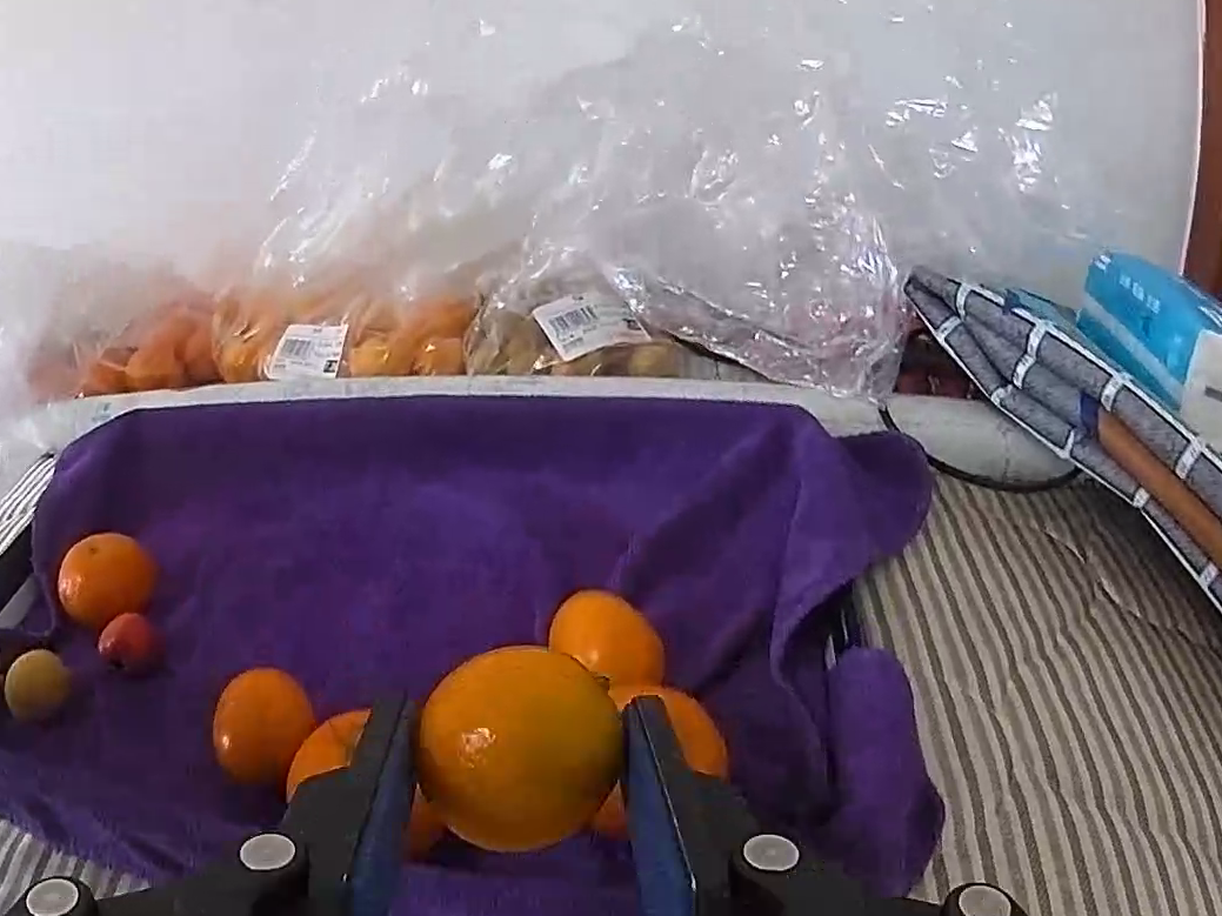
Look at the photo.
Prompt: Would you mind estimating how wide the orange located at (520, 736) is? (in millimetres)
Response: 31

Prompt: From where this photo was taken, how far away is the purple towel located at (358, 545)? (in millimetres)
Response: 282

